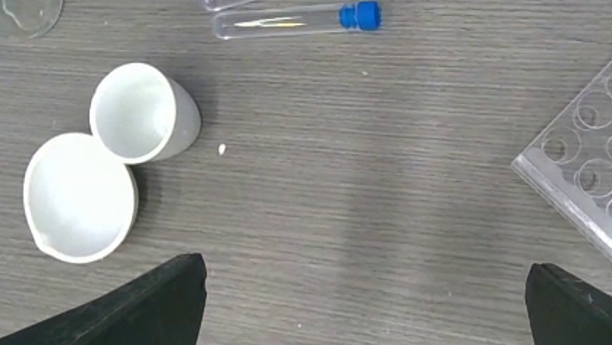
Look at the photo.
<question>Going by the picture, should the small white round dish at (79, 191) be shifted right or left to make it less off-centre?</question>
<answer>right</answer>
<question>If we cropped this photo down to only its left half, would the small white round dish at (79, 191) still be in it?</question>
<answer>yes</answer>
